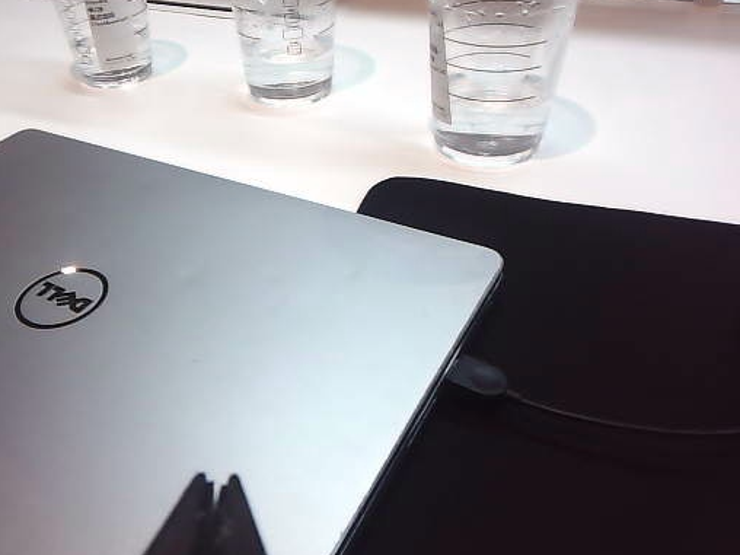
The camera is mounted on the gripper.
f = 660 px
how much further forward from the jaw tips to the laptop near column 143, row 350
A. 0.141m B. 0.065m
A
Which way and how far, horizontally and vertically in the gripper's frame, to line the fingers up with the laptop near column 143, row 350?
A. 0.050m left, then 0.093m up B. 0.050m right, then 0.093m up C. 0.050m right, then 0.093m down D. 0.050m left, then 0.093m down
D
